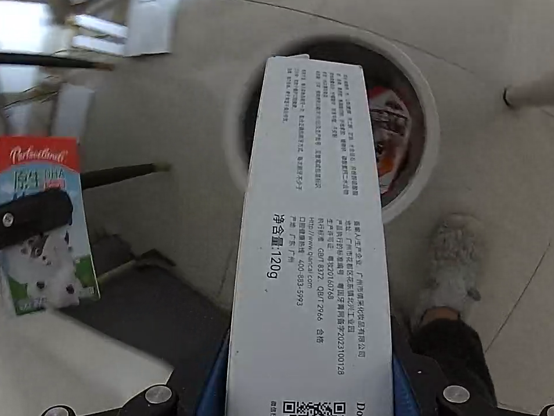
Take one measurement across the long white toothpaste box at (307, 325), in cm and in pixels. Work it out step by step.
Actual size ~ 4.5 cm
Opposite edges: (231, 325), (390, 326)
Apparent size = sqrt((390 - 231)**2 + (326 - 325)**2) = 159 px
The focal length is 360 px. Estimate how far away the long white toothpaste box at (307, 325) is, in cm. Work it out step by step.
Distance from the camera = focal length * actual size / apparent size = 360 * 4.5 / 159 = 10.2 cm
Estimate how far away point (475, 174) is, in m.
0.57
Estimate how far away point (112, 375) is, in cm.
44.9
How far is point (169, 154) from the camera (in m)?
0.73
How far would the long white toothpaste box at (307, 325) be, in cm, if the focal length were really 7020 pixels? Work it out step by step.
Distance from the camera = focal length * actual size / apparent size = 7020 * 4.5 / 159 = 198.7 cm
